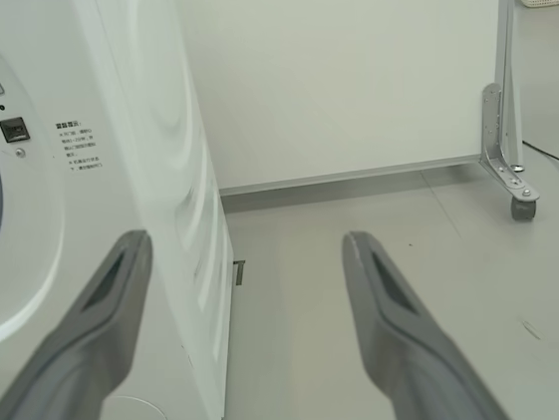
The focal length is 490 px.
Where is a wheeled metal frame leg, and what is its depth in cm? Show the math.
Pixel: (522, 193)
Opposite edges: (482, 100), (523, 219)
Span in pixels = sqrt((523 - 482)**2 + (219 - 100)**2) = 126 px
Physical span ~ 25.4 cm
Distance = focal length * physical span / span in pixels = 490 * 25.4 / 126 = 98.8 cm
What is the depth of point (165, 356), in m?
0.556
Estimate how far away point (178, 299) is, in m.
0.546
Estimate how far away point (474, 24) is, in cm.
86.6
